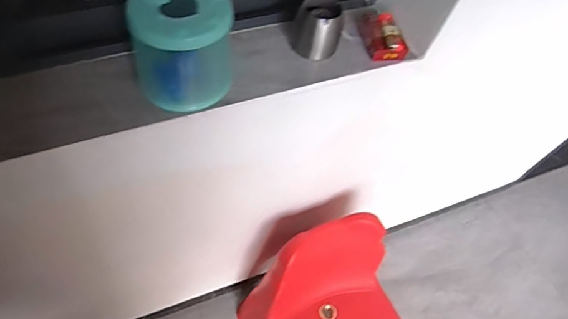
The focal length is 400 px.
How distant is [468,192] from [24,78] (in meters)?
1.45

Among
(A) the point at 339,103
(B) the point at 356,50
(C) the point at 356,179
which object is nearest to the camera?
(B) the point at 356,50

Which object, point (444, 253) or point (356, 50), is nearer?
point (356, 50)

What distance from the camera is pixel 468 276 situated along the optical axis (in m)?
1.51

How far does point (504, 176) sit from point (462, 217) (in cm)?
23.7

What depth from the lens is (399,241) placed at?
1557mm

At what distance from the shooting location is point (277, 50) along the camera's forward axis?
654mm

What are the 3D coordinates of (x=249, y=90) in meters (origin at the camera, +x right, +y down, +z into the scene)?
(-0.053, -0.105, 0.593)

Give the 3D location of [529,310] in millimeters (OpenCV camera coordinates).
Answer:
(819, 508, 1485)

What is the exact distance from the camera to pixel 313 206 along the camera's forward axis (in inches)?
40.82

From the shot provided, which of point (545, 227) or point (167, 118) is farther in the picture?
point (545, 227)

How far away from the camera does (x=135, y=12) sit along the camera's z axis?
0.45 m

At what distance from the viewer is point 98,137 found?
50.8 cm

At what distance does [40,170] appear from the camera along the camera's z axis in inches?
20.09

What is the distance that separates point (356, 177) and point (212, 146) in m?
0.49

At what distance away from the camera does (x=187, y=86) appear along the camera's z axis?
21.24 inches

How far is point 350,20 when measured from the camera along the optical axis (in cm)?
69.2

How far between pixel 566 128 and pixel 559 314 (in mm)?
639

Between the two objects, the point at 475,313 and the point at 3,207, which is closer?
the point at 3,207

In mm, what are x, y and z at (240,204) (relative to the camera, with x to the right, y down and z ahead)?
(-99, 99, 879)

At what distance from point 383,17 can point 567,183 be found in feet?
5.54

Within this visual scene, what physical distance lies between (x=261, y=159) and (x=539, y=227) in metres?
1.37

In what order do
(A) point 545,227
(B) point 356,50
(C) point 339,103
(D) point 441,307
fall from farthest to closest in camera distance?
(A) point 545,227
(D) point 441,307
(C) point 339,103
(B) point 356,50
